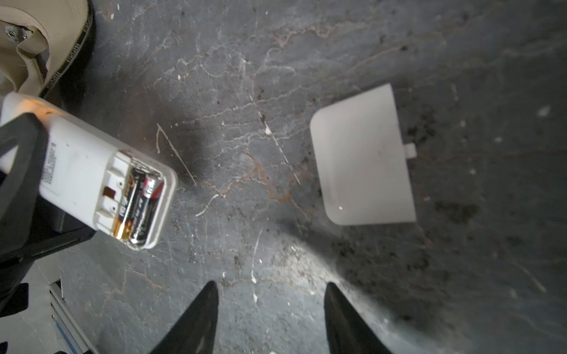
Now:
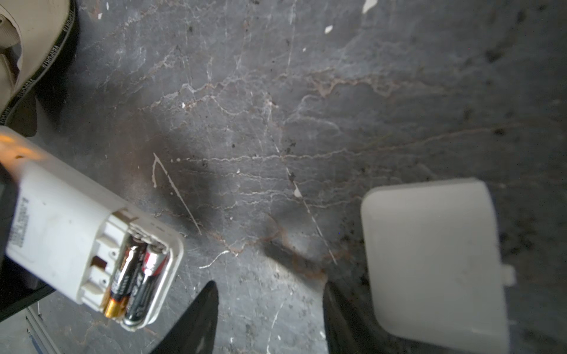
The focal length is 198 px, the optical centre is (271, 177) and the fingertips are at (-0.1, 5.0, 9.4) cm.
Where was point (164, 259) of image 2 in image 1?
[159, 185]
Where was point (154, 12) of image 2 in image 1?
[154, 5]
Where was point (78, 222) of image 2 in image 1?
[93, 157]
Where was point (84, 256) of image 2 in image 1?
[97, 184]
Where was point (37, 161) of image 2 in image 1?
[61, 115]
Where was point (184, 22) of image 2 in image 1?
[178, 8]
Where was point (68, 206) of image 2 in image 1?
[86, 146]
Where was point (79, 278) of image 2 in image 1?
[94, 204]
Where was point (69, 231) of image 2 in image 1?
[86, 165]
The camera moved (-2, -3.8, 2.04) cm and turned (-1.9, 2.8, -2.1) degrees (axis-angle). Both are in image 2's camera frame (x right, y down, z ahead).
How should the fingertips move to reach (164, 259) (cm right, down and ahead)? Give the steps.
In image 1: (159, 185)
Lens distortion: small
Without the rotation = (159, 185) rotated by (1.9, -2.8, 2.1) degrees = (146, 174)
Shift in y = 174 - 259 = -85 px
Pixels from centre = 174 - 177 = -3 px
Depth = (focal length * move down - pixels from centre * move ahead) / shift = (198 * (-3.8) - (-3) * 2.04) / (-85) = (-752.4 - (-6.12)) / (-85) = -746.28 / (-85) = 8.8 cm
Right of the camera ~ -4.7 cm
Down from the camera ~ 3.4 cm
From the fingertips = (right, down, depth) - fingertips = (-4.7, 3.4, 8.8) - (-0.1, 5.0, 9.4) = (-4.6, -1.6, -0.6) cm
Between the fingers? maybe
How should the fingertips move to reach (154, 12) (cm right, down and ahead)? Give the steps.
In image 1: (154, 5)
Lens distortion: small, but non-square pixels can throw off triangulation
Depth ~ 13.6 cm
Right of the camera ~ -8.0 cm
Down from the camera ~ -10.6 cm
From the fingertips = (right, down, depth) - fingertips = (-8.0, -10.6, 13.6) - (-0.1, 5.0, 9.4) = (-7.9, -15.6, 4.2) cm
Between the fingers? no
